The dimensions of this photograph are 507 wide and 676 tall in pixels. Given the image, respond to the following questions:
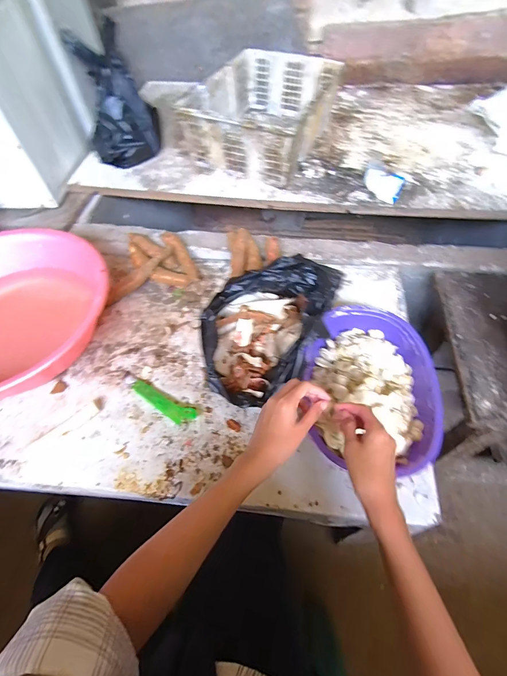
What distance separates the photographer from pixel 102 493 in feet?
1.731

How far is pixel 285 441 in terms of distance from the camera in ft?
1.257

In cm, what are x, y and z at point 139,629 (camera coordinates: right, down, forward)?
(-10.5, 27.0, 29.8)

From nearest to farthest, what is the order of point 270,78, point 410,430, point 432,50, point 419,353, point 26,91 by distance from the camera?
point 410,430 → point 419,353 → point 26,91 → point 270,78 → point 432,50

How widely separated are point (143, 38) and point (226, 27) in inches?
12.08

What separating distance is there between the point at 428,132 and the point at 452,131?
7.1 cm

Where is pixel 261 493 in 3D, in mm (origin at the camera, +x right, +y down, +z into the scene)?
(12, 247, 511)

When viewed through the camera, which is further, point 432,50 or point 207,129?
point 432,50

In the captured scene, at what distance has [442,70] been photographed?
125.5cm

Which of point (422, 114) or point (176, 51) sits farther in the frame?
point (176, 51)

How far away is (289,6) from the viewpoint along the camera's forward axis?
3.671ft

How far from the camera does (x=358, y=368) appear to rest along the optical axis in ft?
1.847

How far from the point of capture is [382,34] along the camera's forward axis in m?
1.225

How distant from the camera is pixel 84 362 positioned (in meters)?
0.654

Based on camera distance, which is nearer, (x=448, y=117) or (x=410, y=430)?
(x=410, y=430)

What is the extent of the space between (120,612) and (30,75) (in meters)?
1.124

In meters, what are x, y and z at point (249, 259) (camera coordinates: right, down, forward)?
(-0.009, -0.185, 0.754)

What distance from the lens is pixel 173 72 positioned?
1.281m

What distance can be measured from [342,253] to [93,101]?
917 mm

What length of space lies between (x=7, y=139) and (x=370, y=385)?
38.27 inches

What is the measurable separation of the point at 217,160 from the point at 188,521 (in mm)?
937

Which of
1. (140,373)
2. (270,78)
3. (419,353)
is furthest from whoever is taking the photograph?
(270,78)

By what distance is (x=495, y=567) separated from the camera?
958mm
